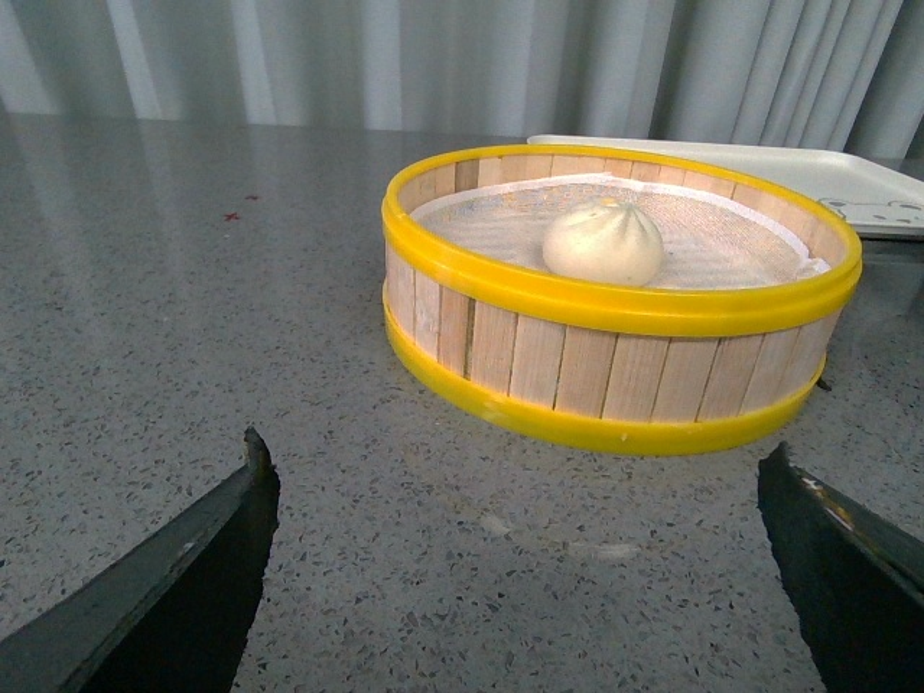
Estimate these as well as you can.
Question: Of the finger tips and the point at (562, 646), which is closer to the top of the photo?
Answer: The finger tips are closer to the top edge than the point at (562, 646).

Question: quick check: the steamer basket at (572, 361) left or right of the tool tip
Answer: Right, I think.

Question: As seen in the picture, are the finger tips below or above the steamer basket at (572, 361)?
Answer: The finger tips appear below the steamer basket at (572, 361) in the picture.

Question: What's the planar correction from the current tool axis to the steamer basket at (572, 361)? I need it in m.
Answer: Move 0.030m right and 0.034m down.

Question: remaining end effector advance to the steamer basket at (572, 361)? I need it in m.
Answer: 0.097m in the pointing direction.

